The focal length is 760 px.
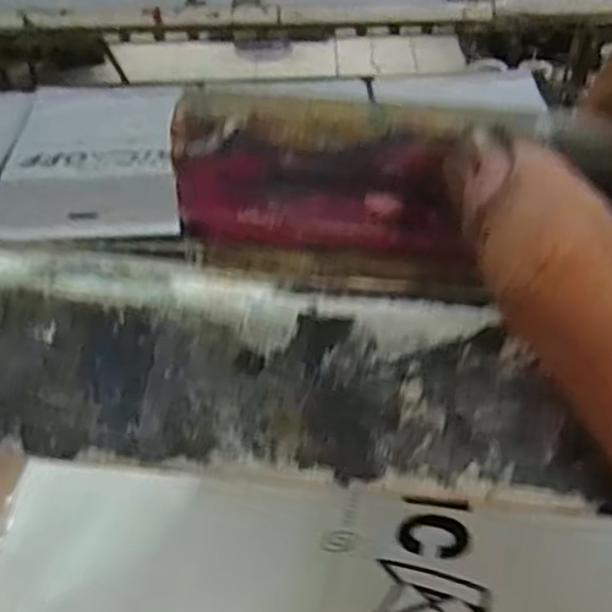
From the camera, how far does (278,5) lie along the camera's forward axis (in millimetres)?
1130

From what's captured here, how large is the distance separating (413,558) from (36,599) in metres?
0.21

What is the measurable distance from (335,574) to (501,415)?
350 mm

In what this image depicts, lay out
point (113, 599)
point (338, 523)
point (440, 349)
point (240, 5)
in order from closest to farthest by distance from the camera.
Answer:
1. point (440, 349)
2. point (113, 599)
3. point (338, 523)
4. point (240, 5)

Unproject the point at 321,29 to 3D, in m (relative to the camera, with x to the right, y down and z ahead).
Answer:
(0.023, -0.421, 1.133)

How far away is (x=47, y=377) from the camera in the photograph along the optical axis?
0.445ft

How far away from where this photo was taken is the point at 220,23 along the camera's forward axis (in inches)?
44.03

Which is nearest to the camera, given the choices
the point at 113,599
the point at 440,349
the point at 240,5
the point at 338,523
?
the point at 440,349

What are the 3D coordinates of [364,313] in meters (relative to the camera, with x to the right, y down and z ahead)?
(0.010, 0.001, 0.129)

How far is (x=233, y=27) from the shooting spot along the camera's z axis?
1.12m

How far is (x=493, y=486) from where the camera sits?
12.8cm

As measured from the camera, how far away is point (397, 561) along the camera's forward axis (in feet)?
1.49

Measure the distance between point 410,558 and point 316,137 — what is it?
0.37m

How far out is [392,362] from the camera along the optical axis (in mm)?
129

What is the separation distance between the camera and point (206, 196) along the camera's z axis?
148mm

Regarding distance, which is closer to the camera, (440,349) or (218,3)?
(440,349)

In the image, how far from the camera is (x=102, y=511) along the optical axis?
1.259 feet

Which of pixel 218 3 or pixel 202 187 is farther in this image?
pixel 218 3

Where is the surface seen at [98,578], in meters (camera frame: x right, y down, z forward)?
(-0.100, 0.132, 0.378)

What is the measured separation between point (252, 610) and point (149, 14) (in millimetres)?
950

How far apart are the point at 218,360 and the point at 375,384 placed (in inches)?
1.07

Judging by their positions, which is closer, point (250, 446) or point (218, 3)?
point (250, 446)

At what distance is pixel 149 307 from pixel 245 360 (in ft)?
0.06
